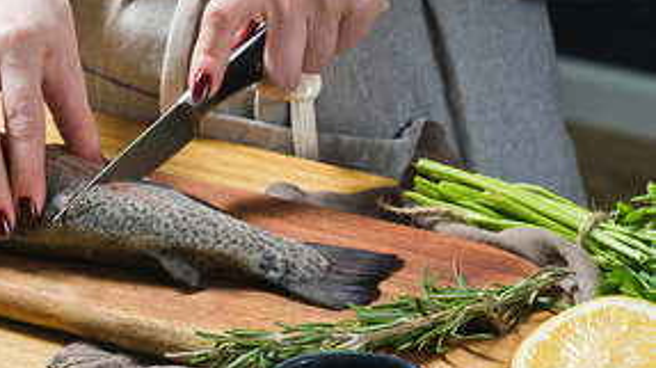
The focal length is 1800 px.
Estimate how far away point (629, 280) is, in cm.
93.4
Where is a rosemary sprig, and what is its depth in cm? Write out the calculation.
Pixel: (371, 332)
Endpoints: (174, 355), (568, 273)
Apparent size = sqrt((568 - 174)^2 + (355 - 273)^2) = 402 px
Real size: about 20.2 cm
Depth = focal length * real size / apparent size = 1800 * 20.2 / 402 = 90.4 cm
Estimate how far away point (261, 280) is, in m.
0.968
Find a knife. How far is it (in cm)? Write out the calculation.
Pixel: (179, 122)
Endpoints: (53, 220), (264, 49)
Apparent size = sqrt((264 - 53)^2 + (220 - 49)^2) = 272 px
Real size: about 15.8 cm
Depth = focal length * real size / apparent size = 1800 * 15.8 / 272 = 104.6 cm
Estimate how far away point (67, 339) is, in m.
0.951
